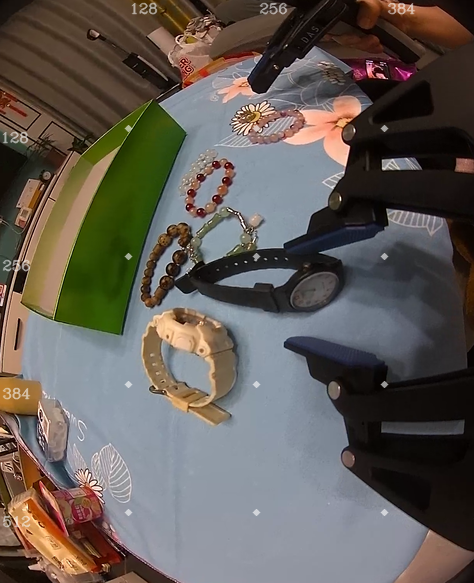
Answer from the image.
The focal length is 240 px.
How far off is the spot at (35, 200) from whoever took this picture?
1.438 m.
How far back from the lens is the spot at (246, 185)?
0.187 m.
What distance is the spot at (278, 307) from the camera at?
0.128 m.
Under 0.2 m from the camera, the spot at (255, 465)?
Yes.
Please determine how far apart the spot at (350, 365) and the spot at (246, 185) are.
0.167 m.
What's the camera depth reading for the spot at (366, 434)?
0.061 m.
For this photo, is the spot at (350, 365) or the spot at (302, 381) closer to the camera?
The spot at (350, 365).
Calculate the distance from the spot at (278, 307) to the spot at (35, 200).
2.400 m.
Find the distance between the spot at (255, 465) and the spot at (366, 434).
0.088 m.
